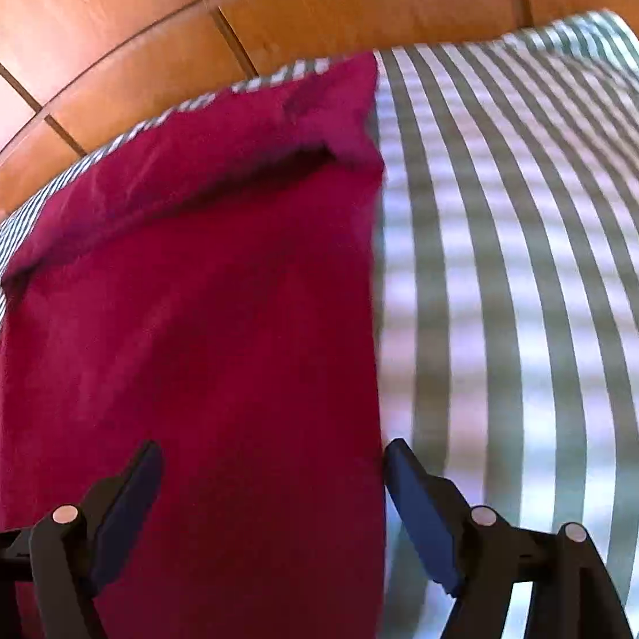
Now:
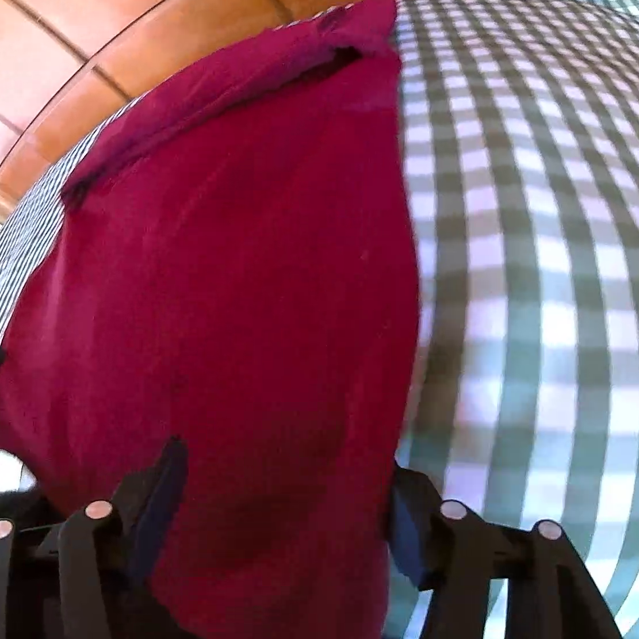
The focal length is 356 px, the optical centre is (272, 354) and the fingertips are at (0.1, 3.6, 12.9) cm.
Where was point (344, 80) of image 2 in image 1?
[315, 188]
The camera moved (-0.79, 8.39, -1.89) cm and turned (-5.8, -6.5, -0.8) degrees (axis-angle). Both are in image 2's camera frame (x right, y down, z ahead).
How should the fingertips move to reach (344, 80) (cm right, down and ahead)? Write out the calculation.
Match in image 1: (315, 188)
Lens distortion: too large to triangulate
Depth by eye ≈ 20.6 cm
Right of the camera ≈ 5.4 cm
Down from the camera ≈ -20.7 cm
From the fingertips = (right, down, depth) − fingertips = (5.4, -20.7, 20.6) − (0.1, 3.6, 12.9) = (5.3, -24.3, 7.7) cm
Between the fingers? no
